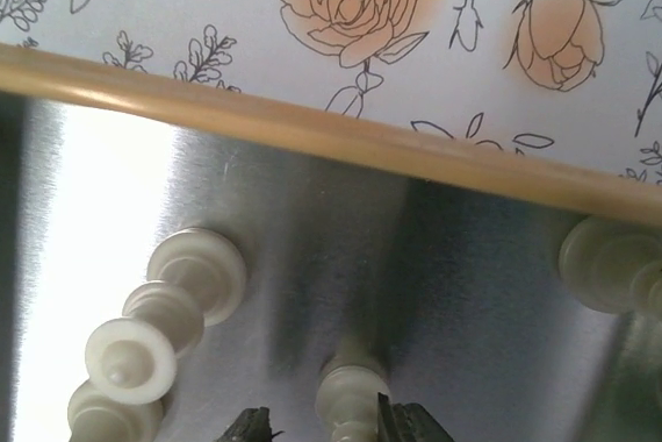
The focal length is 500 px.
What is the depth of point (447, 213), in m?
0.096
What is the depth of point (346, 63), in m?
0.094
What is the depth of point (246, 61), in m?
0.095
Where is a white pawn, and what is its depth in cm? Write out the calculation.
Location: (191, 296)
Opposite edges: (133, 292), (198, 341)
Span in the image = √((198 − 133)² + (341 − 292)²) = 81 px
Actual span ≈ 1.2 cm
Depth = focal length × actual span / span in the image = 500 × 1.2 / 81 = 7.4 cm
